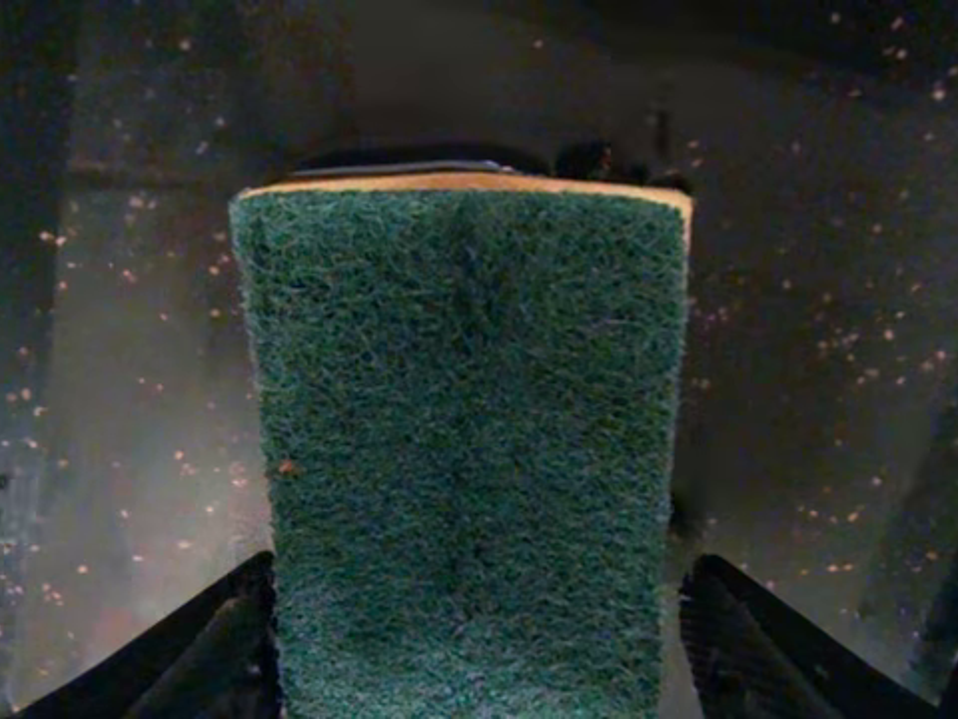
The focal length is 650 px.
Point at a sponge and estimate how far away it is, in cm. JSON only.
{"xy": [468, 312], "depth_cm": 7.4}
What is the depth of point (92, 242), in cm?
10.0
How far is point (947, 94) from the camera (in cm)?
9.2
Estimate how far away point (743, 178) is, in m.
0.095
